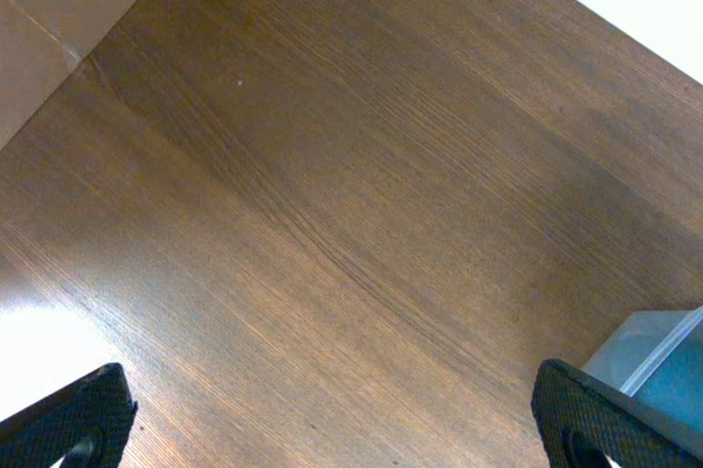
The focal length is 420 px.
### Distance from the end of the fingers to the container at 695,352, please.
42.9 cm

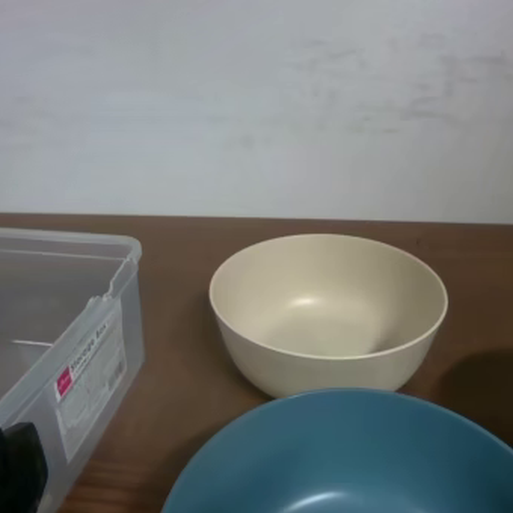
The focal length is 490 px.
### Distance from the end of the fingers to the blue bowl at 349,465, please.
18.7 cm

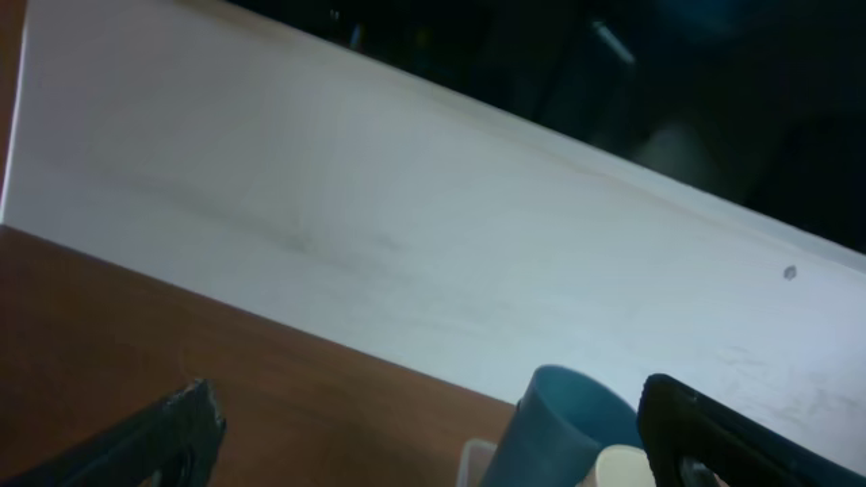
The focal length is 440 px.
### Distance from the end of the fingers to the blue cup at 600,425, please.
29.0 cm

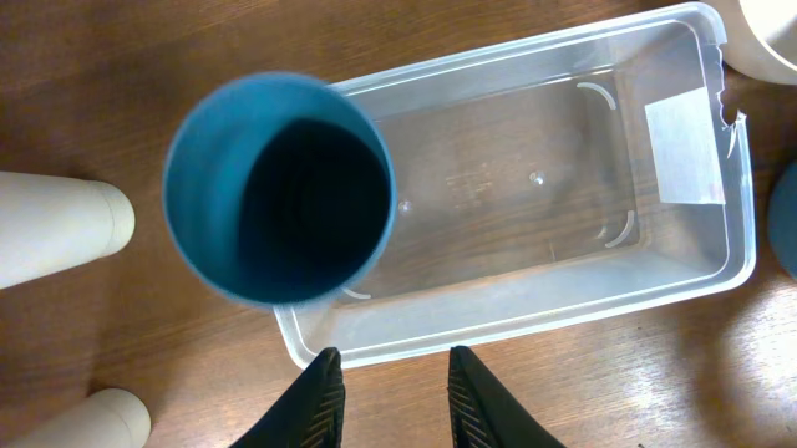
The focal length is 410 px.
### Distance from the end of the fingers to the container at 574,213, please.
31.0 cm

